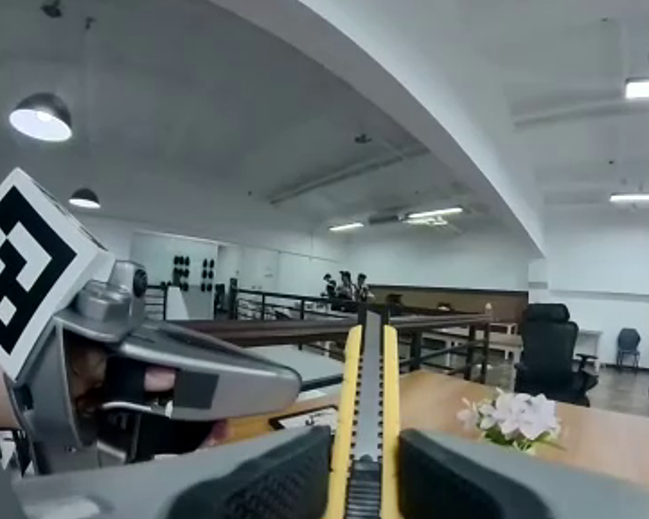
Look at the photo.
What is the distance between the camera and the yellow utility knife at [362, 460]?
approx. 0.3 feet
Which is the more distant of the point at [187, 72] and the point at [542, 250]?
the point at [542, 250]
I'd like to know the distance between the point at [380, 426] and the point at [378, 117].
approx. 12.6 feet
